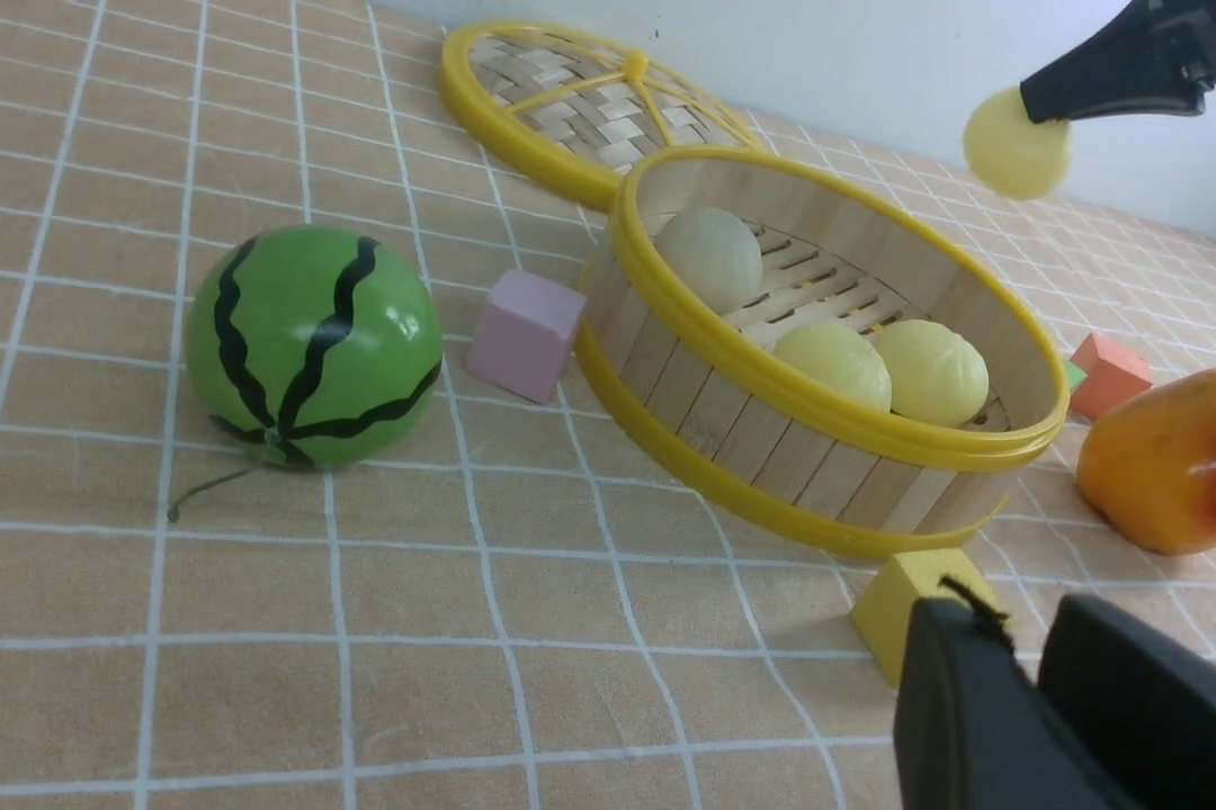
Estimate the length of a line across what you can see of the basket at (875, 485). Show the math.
Actual size: about 19.2 cm
Opposite edges: (600, 241), (1017, 472)
Apparent size = sqrt((1017 - 600)^2 + (472 - 241)^2) = 477 px
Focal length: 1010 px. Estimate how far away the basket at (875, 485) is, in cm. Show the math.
Distance = focal length * actual size / apparent size = 1010 * 19.2 / 477 = 40.7 cm
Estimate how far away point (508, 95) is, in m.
0.58
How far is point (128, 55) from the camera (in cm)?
49.1
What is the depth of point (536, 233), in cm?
51.4
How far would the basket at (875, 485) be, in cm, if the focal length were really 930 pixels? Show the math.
Distance = focal length * actual size / apparent size = 930 * 19.2 / 477 = 37.4 cm
